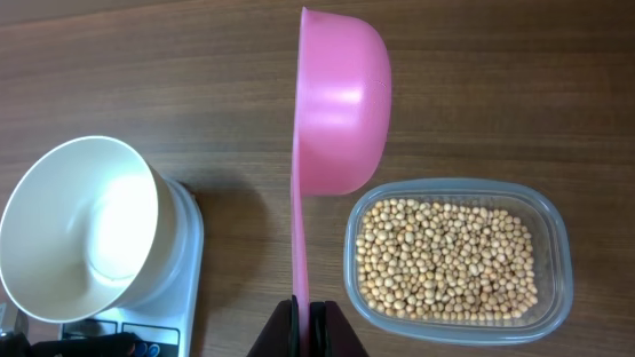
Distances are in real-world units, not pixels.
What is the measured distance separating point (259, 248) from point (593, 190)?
0.320m

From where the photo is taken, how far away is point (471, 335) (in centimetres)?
26.2

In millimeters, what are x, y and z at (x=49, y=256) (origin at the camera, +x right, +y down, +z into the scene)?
(-268, 78, 360)

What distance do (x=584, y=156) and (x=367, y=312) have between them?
25.2 centimetres

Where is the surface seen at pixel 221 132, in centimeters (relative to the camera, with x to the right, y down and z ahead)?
(-11.4, -5.5, 43.8)

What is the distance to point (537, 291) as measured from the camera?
285mm

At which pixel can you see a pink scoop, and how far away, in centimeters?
(342,104), 11.6 centimeters

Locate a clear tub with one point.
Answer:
[562, 264]

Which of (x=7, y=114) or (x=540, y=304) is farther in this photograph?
(x=7, y=114)

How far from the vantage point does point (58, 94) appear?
0.514 m

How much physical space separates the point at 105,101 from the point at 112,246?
219 mm

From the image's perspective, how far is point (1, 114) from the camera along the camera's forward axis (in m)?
0.527

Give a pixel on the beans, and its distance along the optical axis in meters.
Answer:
(445, 258), 0.300 meters

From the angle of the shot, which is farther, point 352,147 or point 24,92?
point 24,92

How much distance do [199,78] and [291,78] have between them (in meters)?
0.122

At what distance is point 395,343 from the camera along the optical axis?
0.334 m

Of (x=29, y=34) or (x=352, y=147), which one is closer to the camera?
(x=352, y=147)

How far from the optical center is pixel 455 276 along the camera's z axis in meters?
0.296

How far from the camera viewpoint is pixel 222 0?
19.59 inches

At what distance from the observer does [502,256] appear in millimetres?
304
